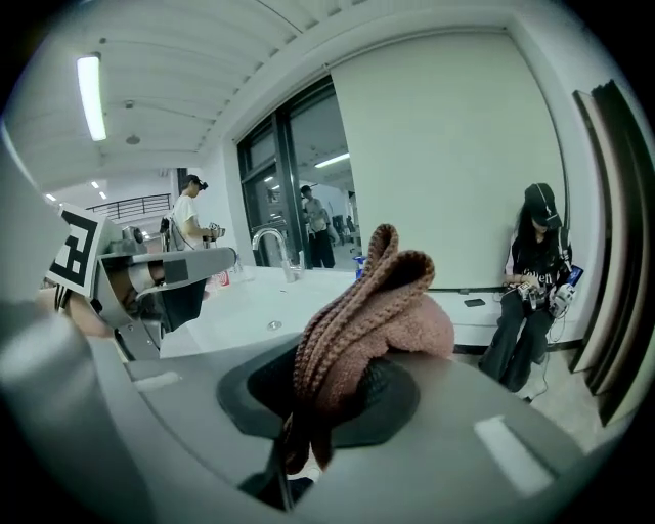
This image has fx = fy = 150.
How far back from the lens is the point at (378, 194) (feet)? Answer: 3.5
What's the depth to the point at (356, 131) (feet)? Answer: 3.2
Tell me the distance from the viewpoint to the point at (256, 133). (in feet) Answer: 5.7
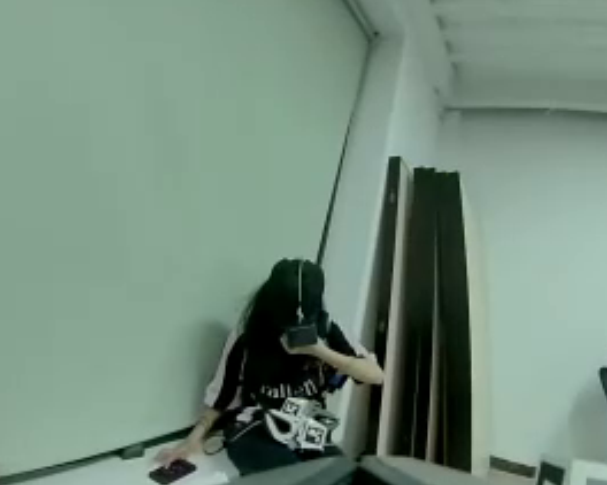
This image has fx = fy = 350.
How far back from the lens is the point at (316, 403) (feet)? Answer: 3.6
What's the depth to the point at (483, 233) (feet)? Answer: 7.5
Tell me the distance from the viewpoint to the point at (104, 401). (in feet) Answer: 2.8
